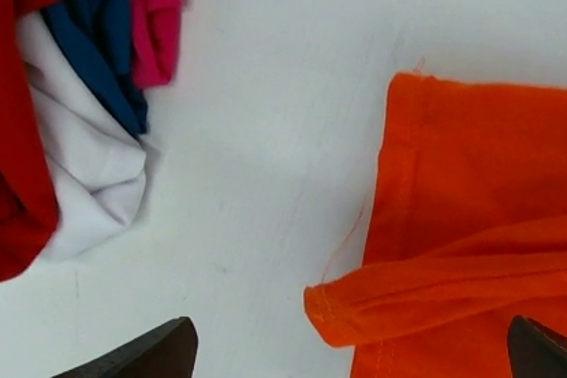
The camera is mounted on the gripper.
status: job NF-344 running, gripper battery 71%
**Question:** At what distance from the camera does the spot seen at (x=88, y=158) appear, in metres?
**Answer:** Roughly 0.263 m.

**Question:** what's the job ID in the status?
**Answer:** NF-344

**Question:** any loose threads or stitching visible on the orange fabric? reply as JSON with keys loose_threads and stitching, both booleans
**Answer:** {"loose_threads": true, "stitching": true}

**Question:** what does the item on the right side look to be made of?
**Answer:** It looks like a soft woven or knit fabric.

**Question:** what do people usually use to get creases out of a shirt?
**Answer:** an iron or a steamer

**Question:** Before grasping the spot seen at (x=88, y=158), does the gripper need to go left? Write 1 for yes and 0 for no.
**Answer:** 1

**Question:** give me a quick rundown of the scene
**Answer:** An orange piece of fabric with a sleeve-like fold lies on a white surface at the right. A bunch of red, white, blue and pink fabrics sits at the upper left. Two dark gripper tips poke in at the bottom corners.

